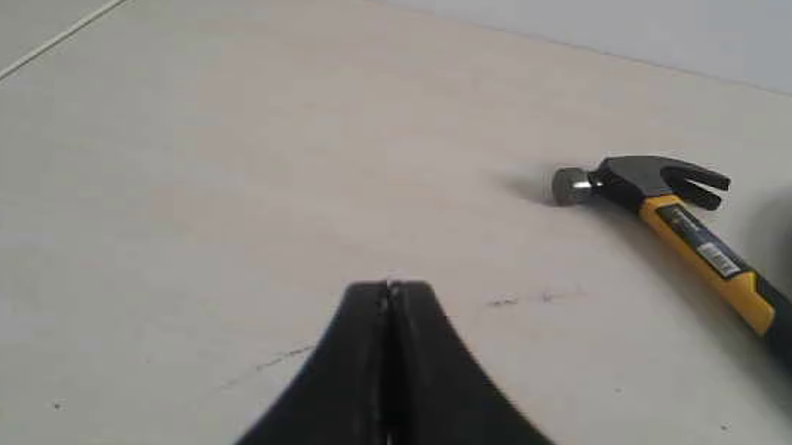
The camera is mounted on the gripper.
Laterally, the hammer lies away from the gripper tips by sixteen centimetres to the right.
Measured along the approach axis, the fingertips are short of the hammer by thirty-two centimetres.
